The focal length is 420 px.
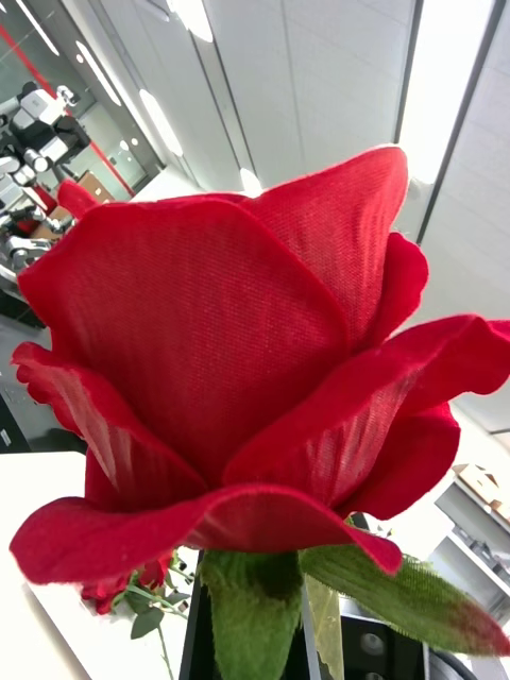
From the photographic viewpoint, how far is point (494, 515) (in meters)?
4.629

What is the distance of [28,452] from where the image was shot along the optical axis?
6.146 feet

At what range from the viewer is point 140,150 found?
6229 mm

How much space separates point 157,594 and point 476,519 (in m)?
5.151

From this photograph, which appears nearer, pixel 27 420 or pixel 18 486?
pixel 18 486

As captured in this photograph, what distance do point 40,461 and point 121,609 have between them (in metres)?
0.314

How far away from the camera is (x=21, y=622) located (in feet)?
1.625

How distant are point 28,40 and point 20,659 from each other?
597.5 centimetres

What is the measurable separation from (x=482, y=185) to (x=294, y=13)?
155.9 cm

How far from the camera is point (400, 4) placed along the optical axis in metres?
2.017

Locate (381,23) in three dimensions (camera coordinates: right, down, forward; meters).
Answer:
(0.682, -1.671, 2.171)

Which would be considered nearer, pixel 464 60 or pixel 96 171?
pixel 464 60

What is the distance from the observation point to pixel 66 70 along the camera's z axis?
16.306 feet

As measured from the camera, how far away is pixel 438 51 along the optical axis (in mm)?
1897

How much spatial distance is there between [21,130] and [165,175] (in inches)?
180.90

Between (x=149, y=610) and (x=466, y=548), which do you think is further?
(x=466, y=548)

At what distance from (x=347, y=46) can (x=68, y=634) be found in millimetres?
2968

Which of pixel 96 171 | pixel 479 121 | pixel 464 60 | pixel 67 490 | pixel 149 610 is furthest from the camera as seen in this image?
pixel 96 171

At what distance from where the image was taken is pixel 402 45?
2.176 meters

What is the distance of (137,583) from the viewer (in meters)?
0.644

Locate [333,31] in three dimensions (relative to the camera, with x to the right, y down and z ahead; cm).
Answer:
(47.5, -182.7, 243.2)

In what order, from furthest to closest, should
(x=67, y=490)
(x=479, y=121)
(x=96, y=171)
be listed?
(x=96, y=171) > (x=479, y=121) > (x=67, y=490)

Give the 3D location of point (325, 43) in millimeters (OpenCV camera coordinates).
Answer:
(450, -1837, 2542)
